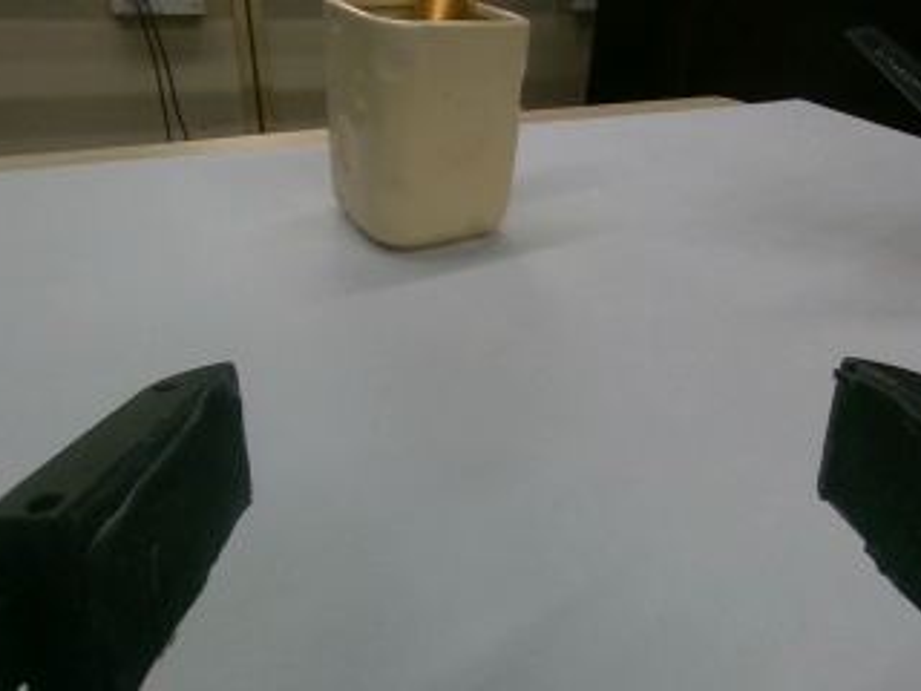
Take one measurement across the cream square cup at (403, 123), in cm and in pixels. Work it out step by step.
Real span ~ 9.5 cm
Endpoints: (329, 123), (516, 123)
Apparent span = 516 - 329 = 187 px
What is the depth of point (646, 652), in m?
0.158
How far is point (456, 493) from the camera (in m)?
0.195
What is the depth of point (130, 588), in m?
0.064
